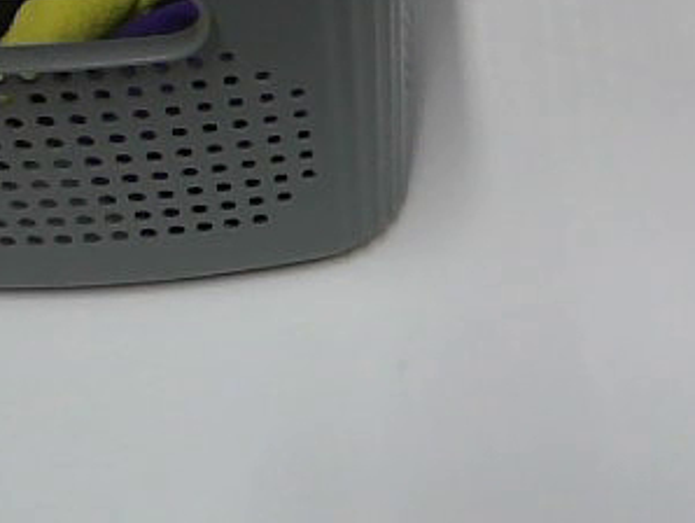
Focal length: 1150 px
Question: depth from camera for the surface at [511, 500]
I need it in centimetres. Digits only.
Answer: 38

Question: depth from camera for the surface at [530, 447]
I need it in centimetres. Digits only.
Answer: 39

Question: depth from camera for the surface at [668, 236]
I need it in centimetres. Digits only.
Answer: 44

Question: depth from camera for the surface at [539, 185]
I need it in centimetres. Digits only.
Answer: 46

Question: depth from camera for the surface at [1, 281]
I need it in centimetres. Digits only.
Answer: 44

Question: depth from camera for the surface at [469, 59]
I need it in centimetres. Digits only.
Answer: 51

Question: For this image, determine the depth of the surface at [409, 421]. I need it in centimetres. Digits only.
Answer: 40

